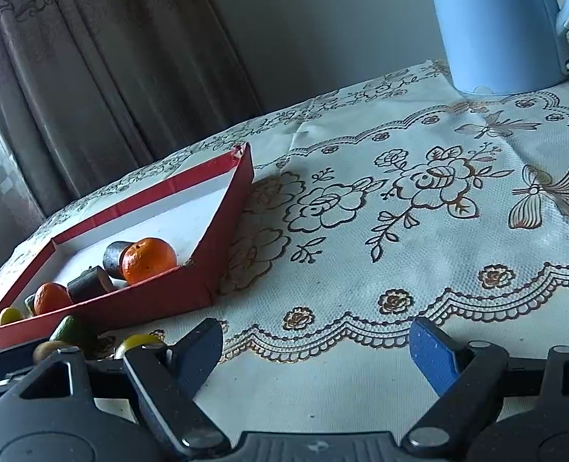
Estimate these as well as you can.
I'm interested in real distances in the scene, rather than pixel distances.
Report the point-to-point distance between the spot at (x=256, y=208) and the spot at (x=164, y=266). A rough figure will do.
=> Around 97 millimeters
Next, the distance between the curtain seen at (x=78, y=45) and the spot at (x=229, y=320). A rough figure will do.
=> Around 1000 millimeters
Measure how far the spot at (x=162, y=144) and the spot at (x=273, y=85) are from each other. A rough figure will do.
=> Around 455 millimeters
